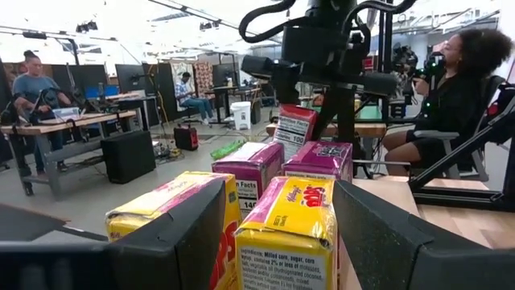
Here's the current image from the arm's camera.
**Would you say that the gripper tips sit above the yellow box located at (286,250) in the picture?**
Yes.

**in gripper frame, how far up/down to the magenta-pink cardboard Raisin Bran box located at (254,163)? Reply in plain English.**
The TCP, moving up or down in the tool frame to center on the magenta-pink cardboard Raisin Bran box located at (254,163), needs to go 1.5 inches down.

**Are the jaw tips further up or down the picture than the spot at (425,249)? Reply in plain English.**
In the picture, the jaw tips appear further up.

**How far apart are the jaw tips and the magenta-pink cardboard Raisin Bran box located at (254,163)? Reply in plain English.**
Something like 4.8 inches.

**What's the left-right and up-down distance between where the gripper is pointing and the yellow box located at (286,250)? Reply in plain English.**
Slide 0.1 inches to the right and 0.9 inches down.

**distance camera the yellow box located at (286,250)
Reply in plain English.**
Its depth is about 4.3 inches.

